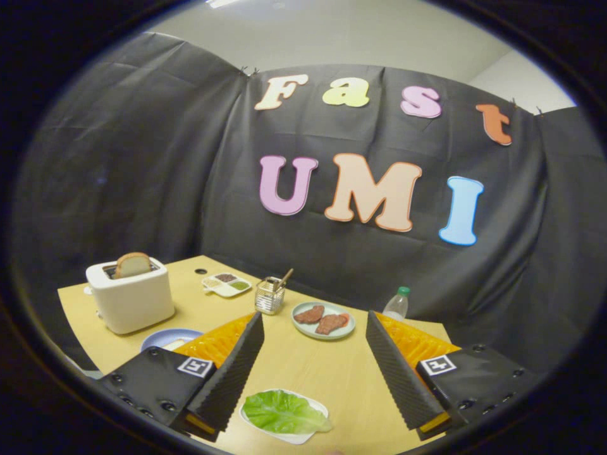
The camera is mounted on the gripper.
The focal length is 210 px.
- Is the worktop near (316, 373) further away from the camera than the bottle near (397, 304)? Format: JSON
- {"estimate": false}
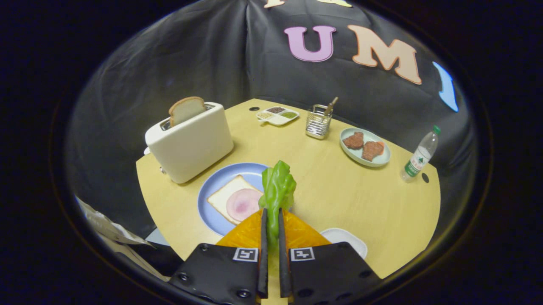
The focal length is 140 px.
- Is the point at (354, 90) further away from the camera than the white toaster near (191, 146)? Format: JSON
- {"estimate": true}
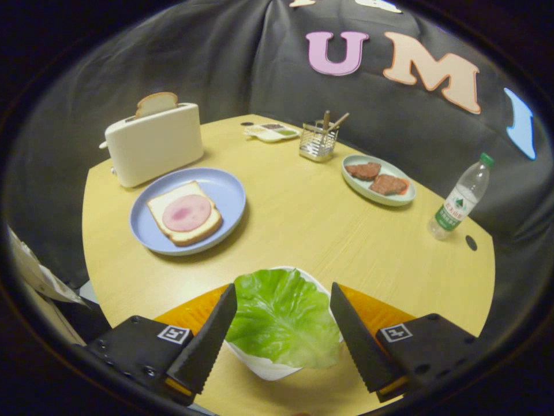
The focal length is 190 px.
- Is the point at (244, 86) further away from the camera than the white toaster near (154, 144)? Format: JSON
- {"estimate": true}
